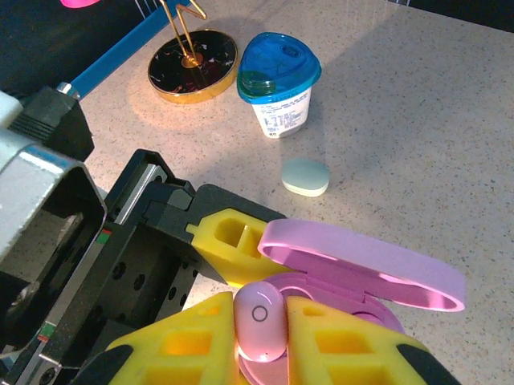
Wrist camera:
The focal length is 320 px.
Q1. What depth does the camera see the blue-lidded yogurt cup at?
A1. about 35.5 cm

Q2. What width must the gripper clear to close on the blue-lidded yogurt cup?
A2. about 9.0 cm

